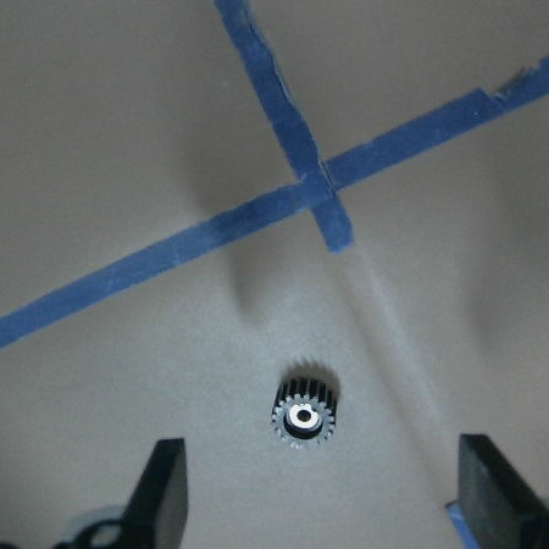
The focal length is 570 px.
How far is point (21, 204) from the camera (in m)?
0.190
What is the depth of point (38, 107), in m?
0.179
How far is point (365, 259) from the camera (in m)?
0.182
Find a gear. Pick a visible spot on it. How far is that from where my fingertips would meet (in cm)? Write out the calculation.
Where the fingertips would meet: at (319, 460), depth ≈ 16.0 cm
Gear: at (304, 408), depth ≈ 19.3 cm
Ahead = object depth - fingertip depth = 19.3 - 16.0 = 3.3 cm
Right of the fingertips ≈ -0.3 cm
Down from the fingertips ≈ -0.6 cm
Total distance = √(ahead² + right² + down²) = √(3.3² + (-0.3)² + (-0.6)²) = 3.4 cm
